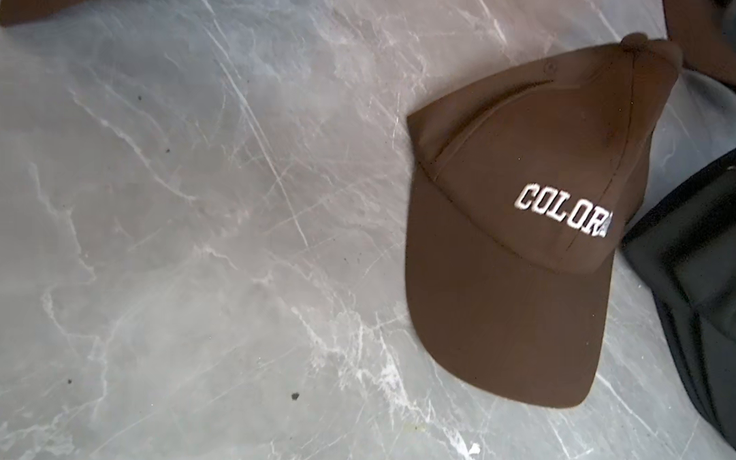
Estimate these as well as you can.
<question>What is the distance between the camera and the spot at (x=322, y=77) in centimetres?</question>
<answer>31.6 cm</answer>
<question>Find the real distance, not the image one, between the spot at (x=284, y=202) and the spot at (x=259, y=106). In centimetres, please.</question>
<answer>6.0 cm</answer>
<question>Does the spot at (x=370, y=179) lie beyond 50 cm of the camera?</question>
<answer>no</answer>
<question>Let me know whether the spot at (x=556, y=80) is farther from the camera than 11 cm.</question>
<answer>yes</answer>
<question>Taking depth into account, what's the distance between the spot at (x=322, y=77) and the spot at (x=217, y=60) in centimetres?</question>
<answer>6.3 cm</answer>
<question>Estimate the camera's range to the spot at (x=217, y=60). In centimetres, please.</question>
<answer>30.2 cm</answer>
